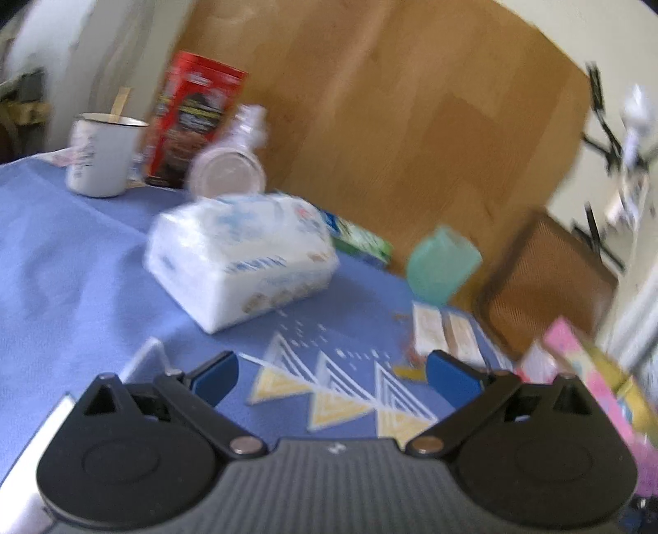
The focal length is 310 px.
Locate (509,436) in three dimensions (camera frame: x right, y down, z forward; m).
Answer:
(0.041, 0.037, 0.058)

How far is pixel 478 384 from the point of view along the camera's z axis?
0.307 feet

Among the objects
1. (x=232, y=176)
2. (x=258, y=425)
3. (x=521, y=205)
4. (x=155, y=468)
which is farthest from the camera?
(x=521, y=205)

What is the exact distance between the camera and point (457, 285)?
0.434m

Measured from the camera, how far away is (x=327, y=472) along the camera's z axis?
52mm

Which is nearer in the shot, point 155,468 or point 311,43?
point 155,468

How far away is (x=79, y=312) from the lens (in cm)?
13.4

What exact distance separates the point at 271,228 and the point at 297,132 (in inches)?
12.22

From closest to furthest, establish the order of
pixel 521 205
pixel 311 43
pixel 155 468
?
pixel 155 468 < pixel 311 43 < pixel 521 205

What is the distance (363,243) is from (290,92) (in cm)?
27.6

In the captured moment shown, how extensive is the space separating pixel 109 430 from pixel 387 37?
0.544m

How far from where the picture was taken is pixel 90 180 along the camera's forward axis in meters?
0.230

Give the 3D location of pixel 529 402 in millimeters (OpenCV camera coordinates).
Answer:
(64, 40, 81)

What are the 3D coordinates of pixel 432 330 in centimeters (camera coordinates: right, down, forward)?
(8.6, 4.2, 26.2)

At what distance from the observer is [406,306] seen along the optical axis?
1.208 ft

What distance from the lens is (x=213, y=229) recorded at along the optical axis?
0.175 m

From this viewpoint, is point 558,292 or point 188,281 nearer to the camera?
point 188,281

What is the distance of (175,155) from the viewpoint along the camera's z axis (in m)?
0.339

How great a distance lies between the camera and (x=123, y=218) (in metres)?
0.239

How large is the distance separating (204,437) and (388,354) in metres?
0.207

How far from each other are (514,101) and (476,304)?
362mm

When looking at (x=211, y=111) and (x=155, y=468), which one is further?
(x=211, y=111)

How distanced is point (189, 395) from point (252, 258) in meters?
0.128
